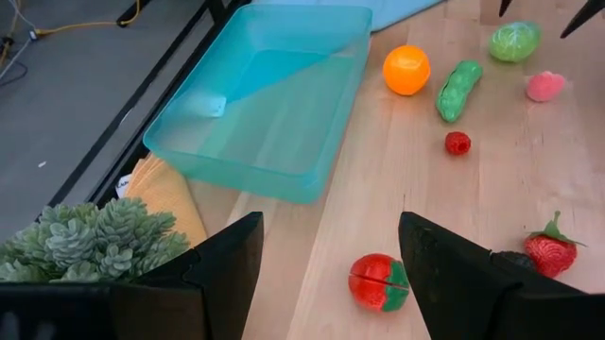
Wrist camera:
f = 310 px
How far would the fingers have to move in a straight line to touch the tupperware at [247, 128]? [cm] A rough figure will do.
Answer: 30
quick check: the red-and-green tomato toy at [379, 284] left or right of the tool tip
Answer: right
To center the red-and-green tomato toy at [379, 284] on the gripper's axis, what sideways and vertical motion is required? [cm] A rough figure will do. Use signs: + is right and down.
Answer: 4, 10
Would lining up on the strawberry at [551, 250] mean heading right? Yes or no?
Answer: yes
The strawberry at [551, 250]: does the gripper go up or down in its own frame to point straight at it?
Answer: down
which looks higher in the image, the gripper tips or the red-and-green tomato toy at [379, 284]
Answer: the gripper tips
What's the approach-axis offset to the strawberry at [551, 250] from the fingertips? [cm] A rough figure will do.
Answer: 10
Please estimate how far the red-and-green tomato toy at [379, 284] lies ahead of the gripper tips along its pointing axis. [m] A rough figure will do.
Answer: 0.09
